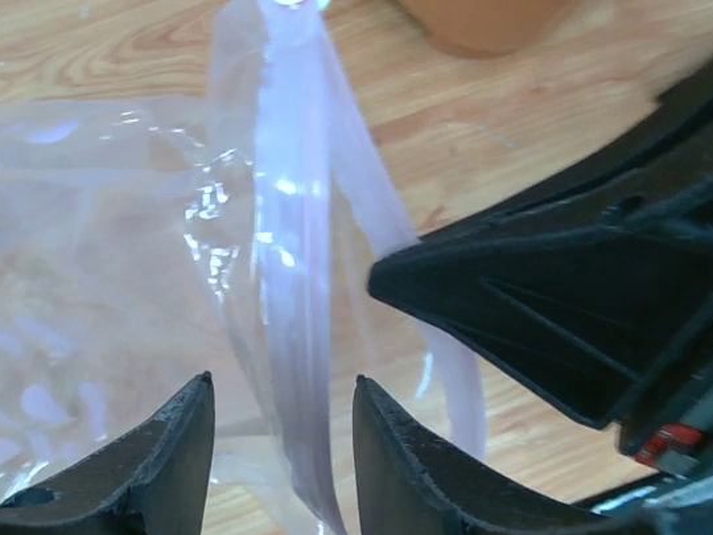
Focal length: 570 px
left or right of the gripper, the bag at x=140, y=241? Reply in plain English.
=> I'm going with left.
Would the hand remain short of the bag following a 87 millimetres forward move along its axis? Reply YES or NO.
=> YES
